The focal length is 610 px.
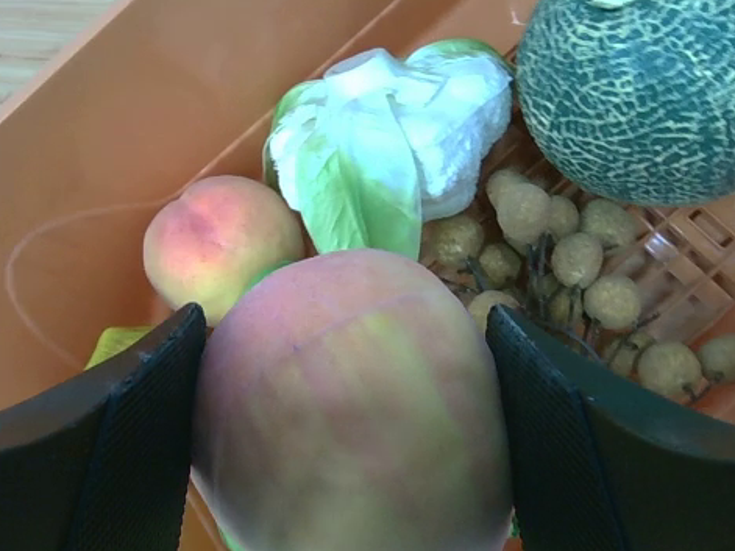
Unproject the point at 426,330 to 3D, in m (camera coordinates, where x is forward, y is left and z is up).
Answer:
(0.120, -0.012, -0.011)

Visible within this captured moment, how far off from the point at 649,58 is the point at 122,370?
196 mm

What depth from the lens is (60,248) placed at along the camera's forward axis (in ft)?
0.92

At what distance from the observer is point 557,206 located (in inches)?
9.96

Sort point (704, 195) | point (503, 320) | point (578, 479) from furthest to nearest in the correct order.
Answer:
point (704, 195) > point (503, 320) > point (578, 479)

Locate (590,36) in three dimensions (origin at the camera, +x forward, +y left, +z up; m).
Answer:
(0.218, -0.082, 0.088)

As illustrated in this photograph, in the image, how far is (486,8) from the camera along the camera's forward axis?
0.34 meters

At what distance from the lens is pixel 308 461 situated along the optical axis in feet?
0.35

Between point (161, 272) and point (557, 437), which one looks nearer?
point (557, 437)

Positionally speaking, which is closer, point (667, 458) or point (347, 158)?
point (667, 458)

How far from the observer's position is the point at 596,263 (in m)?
0.25

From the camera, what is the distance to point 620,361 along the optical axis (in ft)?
0.86

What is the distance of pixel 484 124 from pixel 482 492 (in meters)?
0.17

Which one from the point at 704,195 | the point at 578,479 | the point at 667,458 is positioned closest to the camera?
the point at 667,458

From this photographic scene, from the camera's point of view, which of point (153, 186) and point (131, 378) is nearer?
point (131, 378)

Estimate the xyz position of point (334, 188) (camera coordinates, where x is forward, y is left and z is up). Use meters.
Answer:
(0.245, 0.013, 0.036)

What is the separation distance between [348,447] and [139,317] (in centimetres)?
25.6

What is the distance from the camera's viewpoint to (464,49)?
0.891ft

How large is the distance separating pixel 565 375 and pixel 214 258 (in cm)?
21.1

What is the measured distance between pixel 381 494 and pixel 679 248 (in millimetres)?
248

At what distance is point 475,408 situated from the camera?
118 mm

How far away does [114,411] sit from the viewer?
3.48 inches

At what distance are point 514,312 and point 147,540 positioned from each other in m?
0.09
